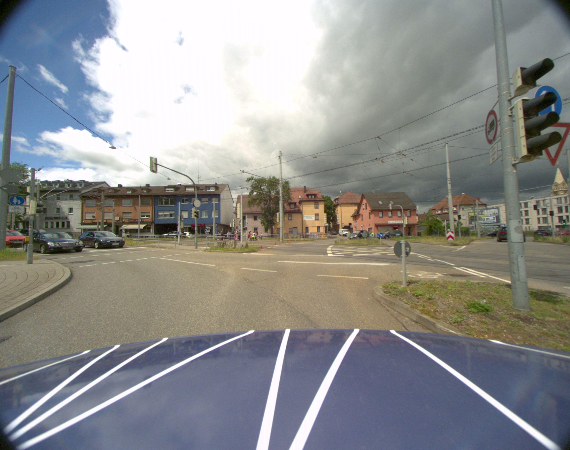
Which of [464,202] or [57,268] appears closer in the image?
[57,268]

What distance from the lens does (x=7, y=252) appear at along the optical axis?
10890 mm

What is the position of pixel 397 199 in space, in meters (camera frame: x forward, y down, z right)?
(48.48, -6.12, 27.01)

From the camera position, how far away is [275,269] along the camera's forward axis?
8.12 metres

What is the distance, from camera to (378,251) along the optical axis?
46.0 feet

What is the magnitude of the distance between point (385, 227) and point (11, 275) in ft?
164

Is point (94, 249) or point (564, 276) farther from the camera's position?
point (94, 249)

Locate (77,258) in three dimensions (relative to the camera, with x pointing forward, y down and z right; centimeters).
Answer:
(1247, 199, -1244)

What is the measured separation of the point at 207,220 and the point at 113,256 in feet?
107

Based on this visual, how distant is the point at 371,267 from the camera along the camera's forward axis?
867 centimetres

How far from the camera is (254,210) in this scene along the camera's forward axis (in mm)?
45490

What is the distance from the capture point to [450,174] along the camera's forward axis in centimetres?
2157

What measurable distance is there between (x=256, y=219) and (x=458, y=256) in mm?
37726

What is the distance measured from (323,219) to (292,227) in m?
6.98

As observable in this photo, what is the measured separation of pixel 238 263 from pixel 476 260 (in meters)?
11.8

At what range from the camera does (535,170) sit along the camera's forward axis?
2.72 m

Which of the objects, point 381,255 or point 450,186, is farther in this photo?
point 450,186

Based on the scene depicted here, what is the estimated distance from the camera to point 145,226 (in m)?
49.1

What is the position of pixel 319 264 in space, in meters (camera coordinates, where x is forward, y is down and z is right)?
(9.52, 1.84, 1.64)

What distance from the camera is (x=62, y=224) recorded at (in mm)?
44946

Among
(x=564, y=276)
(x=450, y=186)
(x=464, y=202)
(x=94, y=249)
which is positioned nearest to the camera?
(x=564, y=276)

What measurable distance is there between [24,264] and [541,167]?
17.1m

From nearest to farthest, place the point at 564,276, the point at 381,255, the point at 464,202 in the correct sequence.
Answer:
the point at 564,276
the point at 381,255
the point at 464,202
